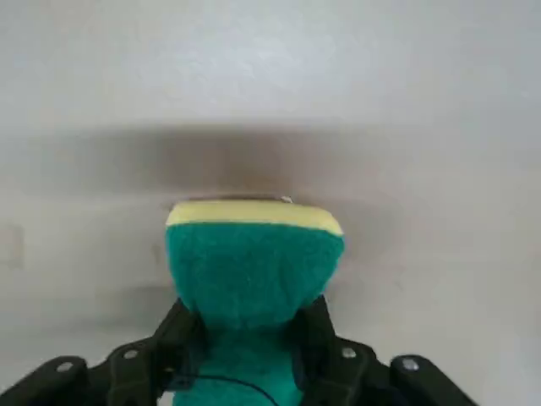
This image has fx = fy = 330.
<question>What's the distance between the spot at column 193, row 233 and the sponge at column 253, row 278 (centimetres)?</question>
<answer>about 2.7 cm</answer>
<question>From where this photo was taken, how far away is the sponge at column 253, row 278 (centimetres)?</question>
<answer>about 12.0 cm</answer>
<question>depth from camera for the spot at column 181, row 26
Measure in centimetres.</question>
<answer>about 13.6 cm</answer>
